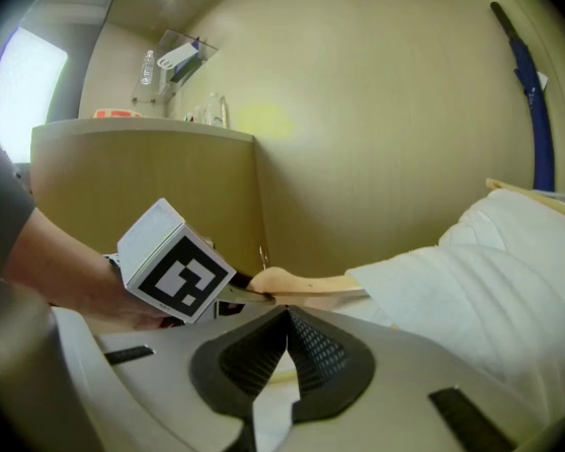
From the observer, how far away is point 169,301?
0.09 meters

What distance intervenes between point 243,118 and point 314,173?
1.108 ft

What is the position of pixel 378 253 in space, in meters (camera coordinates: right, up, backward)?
(0.268, -0.079, -0.385)

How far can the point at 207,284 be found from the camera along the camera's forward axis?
10.4 cm

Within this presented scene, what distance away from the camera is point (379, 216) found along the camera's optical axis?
1.172ft

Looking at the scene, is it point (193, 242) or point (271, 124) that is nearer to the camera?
point (193, 242)

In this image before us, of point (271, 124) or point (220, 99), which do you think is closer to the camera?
point (271, 124)

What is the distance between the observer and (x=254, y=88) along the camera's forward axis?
42.2cm

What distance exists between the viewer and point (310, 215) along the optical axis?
1.511 ft

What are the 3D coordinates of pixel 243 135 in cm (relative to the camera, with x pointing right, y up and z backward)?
(-12.8, 29.2, -44.9)

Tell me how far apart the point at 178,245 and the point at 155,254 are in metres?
0.02

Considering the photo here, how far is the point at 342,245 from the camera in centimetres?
43.5

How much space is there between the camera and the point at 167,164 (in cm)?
27.5

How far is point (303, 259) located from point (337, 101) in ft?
1.60

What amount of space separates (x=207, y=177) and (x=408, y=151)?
0.50 meters

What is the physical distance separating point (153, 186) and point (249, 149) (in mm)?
321

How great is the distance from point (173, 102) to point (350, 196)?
44.52 inches

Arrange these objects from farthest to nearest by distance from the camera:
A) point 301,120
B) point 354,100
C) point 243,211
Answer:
1. point 243,211
2. point 301,120
3. point 354,100

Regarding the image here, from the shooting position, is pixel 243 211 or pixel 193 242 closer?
pixel 193 242

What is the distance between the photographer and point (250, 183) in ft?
1.65

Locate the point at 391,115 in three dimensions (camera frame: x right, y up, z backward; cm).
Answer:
(25.4, 26.4, -26.8)

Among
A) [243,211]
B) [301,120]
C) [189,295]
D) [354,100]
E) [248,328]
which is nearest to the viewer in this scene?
[248,328]

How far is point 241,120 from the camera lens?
1.595 feet
